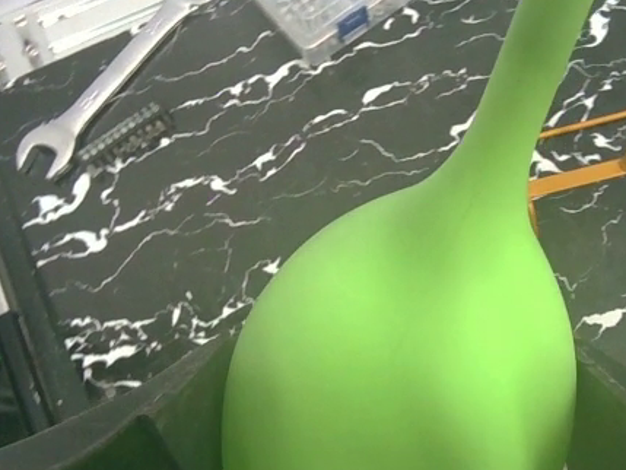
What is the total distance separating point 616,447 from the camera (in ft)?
0.314

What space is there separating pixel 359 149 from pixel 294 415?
395 millimetres

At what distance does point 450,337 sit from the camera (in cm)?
9.3

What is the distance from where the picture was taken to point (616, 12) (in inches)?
19.29

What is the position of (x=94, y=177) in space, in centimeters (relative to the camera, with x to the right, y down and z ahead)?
(-16.2, -4.3, 50.8)

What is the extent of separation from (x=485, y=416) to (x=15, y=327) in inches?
17.77

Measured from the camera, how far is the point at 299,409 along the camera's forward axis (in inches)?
4.01

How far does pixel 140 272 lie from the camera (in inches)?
18.84

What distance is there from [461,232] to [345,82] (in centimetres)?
42.9

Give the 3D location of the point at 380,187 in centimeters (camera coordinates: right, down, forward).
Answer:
(5.1, -3.5, 47.1)

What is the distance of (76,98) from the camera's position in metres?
0.535

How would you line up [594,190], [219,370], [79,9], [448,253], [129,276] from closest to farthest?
[448,253] → [219,370] → [594,190] → [129,276] → [79,9]

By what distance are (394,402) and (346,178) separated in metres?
0.389

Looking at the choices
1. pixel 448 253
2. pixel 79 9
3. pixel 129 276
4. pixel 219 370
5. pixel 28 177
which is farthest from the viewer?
pixel 79 9

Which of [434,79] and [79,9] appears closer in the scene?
[434,79]

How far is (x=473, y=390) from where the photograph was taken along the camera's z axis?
0.308 feet

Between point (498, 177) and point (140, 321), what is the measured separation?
410mm

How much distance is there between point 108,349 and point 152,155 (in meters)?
0.149

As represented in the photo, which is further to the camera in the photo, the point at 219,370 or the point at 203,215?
the point at 203,215

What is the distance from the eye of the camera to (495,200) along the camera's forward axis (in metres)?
0.091

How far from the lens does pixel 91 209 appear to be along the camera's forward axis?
501mm

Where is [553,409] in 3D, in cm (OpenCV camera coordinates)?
(4.1, 3.0, 10.3)

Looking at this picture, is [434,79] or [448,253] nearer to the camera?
[448,253]
